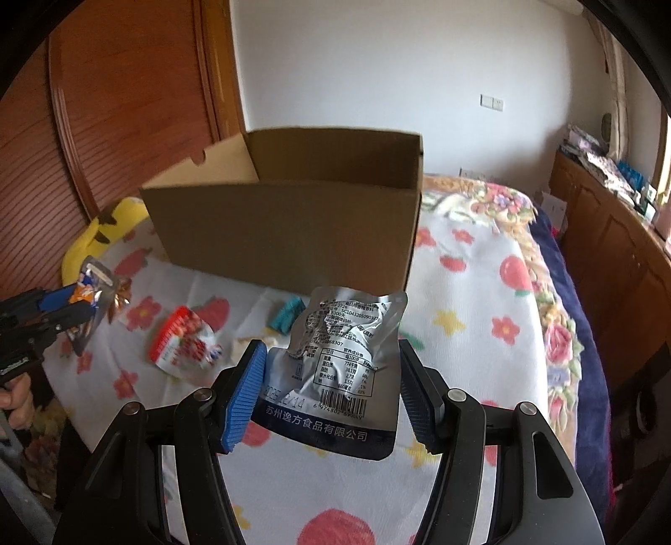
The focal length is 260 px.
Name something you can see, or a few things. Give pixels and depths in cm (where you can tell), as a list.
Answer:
- teal candy (287, 315): 23.9 cm
- crumpled silver pouch (352, 344): 10.8 cm
- box (285, 231): 21.0 cm
- wooden cabinet (621, 260)

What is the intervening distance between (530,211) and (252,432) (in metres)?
1.238

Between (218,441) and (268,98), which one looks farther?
(268,98)

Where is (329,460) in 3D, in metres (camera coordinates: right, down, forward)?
(0.000, 0.126, 0.147)

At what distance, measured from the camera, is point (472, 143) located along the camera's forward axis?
1.473m

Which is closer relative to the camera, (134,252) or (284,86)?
(134,252)

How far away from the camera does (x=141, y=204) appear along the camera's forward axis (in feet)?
1.892

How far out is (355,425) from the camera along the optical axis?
3.49 inches

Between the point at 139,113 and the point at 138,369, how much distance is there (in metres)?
0.934

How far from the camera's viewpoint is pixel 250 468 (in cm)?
14.1

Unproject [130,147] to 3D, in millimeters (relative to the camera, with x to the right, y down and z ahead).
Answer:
(-699, -462, 623)

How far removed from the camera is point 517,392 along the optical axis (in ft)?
0.539

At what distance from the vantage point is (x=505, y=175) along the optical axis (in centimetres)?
150.7

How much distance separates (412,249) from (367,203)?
0.051m

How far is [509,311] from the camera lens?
9.00 inches

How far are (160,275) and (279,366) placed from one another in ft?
0.950

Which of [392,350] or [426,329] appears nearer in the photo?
[392,350]

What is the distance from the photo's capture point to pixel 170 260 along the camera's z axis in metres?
0.326
